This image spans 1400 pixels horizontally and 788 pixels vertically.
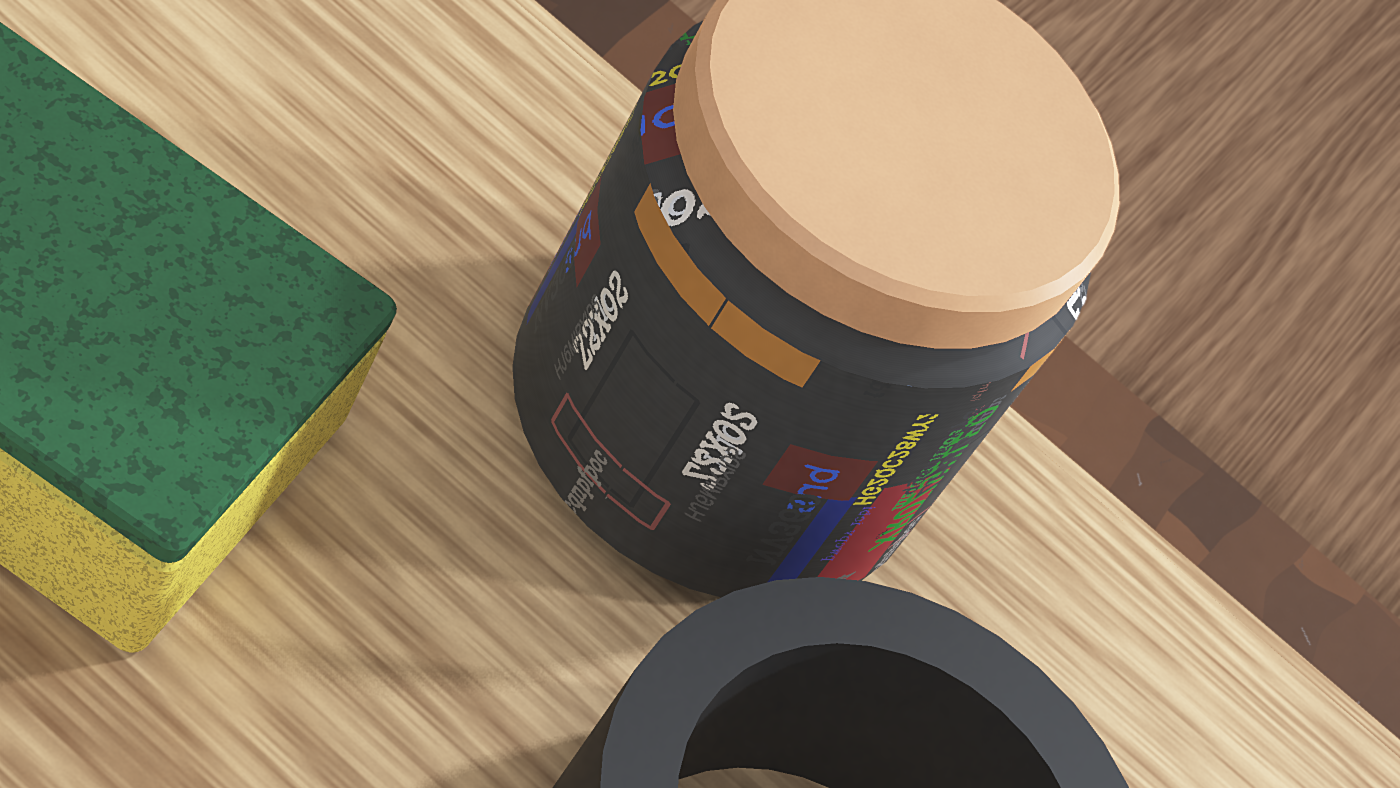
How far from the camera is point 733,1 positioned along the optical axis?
20.01 inches

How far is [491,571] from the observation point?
1.788ft

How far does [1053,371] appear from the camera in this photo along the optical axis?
45.84 inches

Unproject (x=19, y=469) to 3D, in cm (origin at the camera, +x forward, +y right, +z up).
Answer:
(48.4, -11.5, -1.3)

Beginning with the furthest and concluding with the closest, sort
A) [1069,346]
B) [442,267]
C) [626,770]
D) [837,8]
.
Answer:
1. [1069,346]
2. [442,267]
3. [837,8]
4. [626,770]

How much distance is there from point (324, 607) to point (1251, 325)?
214.2cm

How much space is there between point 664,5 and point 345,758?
0.73 metres

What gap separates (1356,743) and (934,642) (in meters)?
0.13

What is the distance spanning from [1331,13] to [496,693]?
2.50 metres

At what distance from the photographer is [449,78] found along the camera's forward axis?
0.61m

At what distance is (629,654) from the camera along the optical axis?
54.6 cm

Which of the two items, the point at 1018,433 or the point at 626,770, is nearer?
the point at 626,770

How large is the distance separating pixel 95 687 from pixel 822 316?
143 mm

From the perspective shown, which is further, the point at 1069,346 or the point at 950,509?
the point at 1069,346

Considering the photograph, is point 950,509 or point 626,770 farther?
point 950,509

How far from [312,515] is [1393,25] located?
2539 millimetres

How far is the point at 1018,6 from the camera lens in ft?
8.94

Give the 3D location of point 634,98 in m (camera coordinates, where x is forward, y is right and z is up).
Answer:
(0.630, -0.014, 0.065)

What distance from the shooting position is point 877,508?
1.755 ft

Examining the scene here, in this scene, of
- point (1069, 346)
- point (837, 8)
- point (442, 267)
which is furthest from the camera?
point (1069, 346)

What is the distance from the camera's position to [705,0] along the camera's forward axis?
257.3 cm

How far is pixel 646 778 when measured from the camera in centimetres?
47.4

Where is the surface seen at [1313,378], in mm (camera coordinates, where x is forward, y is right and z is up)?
(2580, 553, 14)
